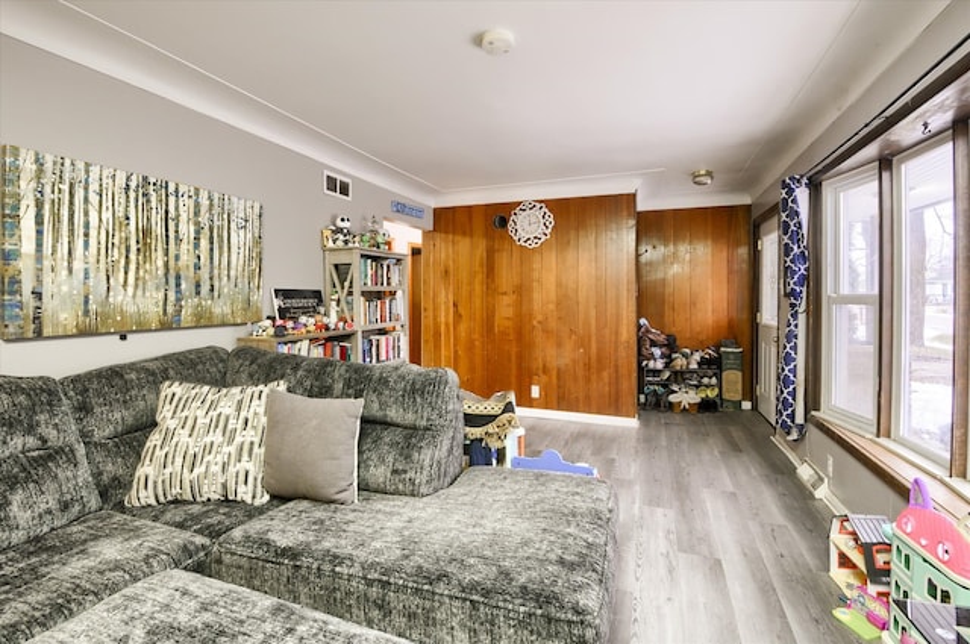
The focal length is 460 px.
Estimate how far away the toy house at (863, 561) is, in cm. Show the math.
Opposite edges: (851, 514), (851, 597)
Physical size: about 34.9 cm
Size in the image = 597 - 514 = 83 px
Depth = focal length * physical size / size in the image = 460 * 34.9 / 83 = 193.4 cm
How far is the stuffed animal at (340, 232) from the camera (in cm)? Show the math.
Opposite edges: (342, 215), (342, 246)
Physical size: about 24.3 cm
Size in the image = 246 - 215 = 31 px
Depth = focal length * physical size / size in the image = 460 * 24.3 / 31 = 360.6 cm
